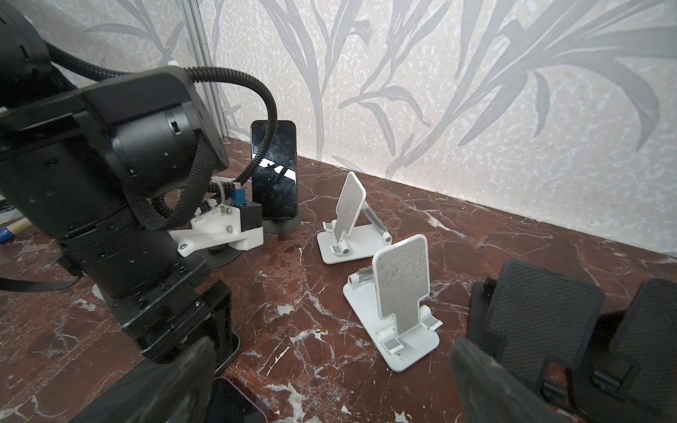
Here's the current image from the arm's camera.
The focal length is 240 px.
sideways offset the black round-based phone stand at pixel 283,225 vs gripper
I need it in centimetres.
Lining my fingers up with the black round-based phone stand at pixel 283,225 takes a sideways move of 8.7cm to the left.
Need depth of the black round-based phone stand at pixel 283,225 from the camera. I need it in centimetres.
The range from the camera to the black round-based phone stand at pixel 283,225 is 42.1cm.
